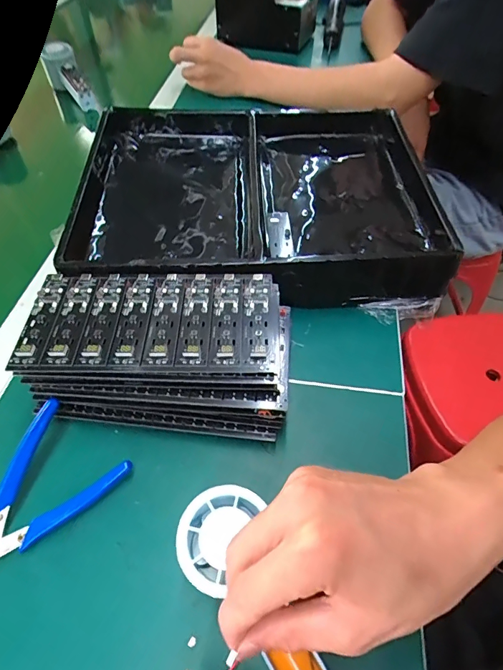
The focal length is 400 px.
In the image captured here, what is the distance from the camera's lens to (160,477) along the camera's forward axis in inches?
12.32

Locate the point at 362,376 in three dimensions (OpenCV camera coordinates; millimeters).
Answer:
(100, 38, 364)

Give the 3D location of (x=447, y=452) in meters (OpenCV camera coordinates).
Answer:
(0.317, 0.191, 0.653)

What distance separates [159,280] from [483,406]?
614mm

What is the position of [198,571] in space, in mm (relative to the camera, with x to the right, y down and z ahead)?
(-29, 131, 223)

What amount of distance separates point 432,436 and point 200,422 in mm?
482

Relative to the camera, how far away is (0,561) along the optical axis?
0.906 feet

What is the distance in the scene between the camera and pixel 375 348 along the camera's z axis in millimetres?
385

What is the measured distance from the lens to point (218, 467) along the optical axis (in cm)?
31.9

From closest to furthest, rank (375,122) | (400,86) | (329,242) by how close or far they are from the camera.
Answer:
1. (329,242)
2. (375,122)
3. (400,86)

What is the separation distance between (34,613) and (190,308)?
0.772 ft

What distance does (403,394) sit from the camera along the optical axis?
0.35m

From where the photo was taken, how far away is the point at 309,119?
514mm

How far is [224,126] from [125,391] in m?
0.39

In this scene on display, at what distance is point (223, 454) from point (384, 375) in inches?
6.29

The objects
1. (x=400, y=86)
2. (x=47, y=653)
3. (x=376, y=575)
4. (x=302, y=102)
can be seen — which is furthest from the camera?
(x=302, y=102)

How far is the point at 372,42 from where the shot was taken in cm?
87.2

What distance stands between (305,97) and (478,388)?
23.90 inches

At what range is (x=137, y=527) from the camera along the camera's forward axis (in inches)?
11.70

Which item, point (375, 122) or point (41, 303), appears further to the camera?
point (375, 122)

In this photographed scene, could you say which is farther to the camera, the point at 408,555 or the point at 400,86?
the point at 400,86

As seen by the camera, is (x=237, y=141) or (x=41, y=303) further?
(x=237, y=141)

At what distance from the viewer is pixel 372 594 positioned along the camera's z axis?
6.55 inches
